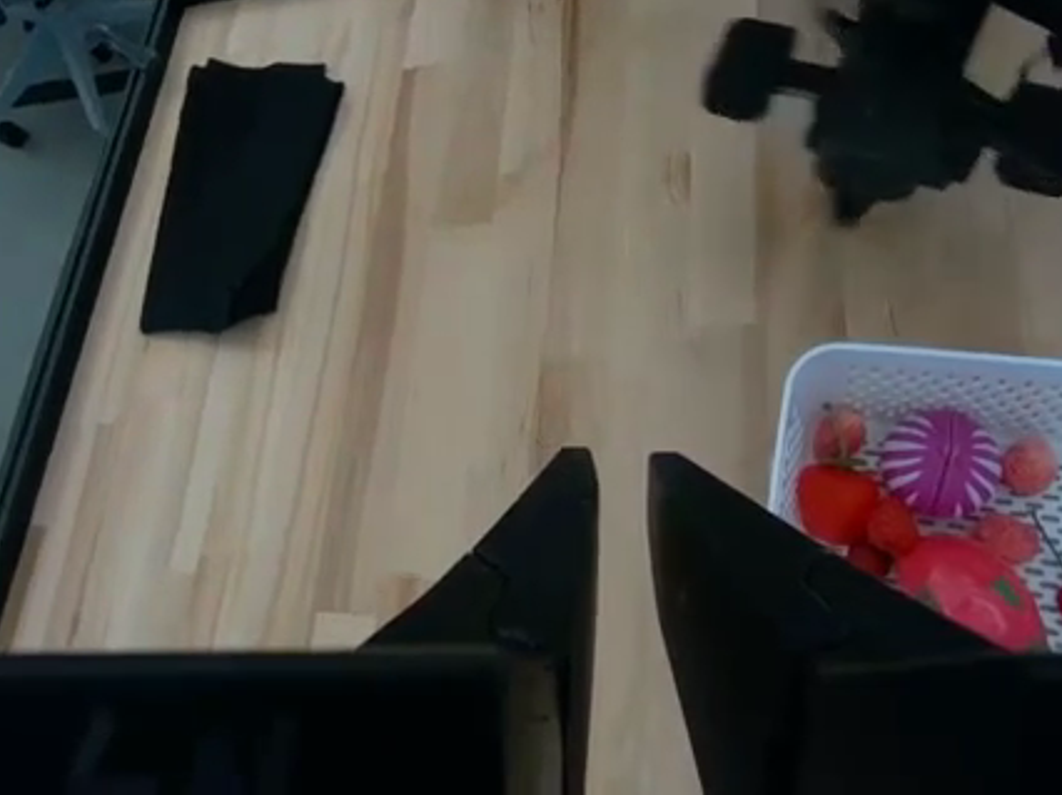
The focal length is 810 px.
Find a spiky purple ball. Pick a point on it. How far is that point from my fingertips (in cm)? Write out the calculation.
Where the fingertips would meet: pixel (621, 495), depth ≈ 11.0 cm
Spiky purple ball: pixel (936, 449), depth ≈ 39.7 cm
Forward = object depth − fingertip depth = 39.7 − 11.0 = 28.7 cm
Right of the fingertips ≈ 18.2 cm
Down from the fingertips ≈ 2.8 cm
Straight-line distance = √(forward² + right² + down²) = √(28.7² + 18.2² + 2.8²) = 34.1 cm
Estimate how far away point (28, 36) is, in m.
2.191
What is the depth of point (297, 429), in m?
0.558
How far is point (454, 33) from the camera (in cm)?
65.8
